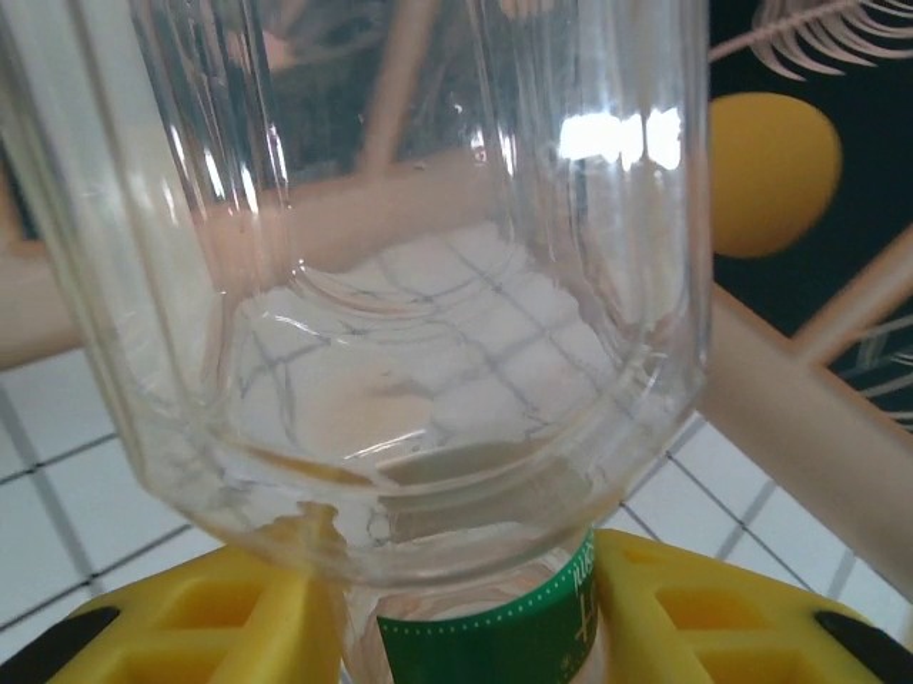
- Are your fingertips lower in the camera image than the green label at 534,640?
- No.
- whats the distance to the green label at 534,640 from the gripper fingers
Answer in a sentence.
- The green label at 534,640 lies roughly 25 mm from the fingertips.
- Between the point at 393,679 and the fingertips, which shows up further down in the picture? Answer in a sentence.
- In the picture, the point at 393,679 appears further down.
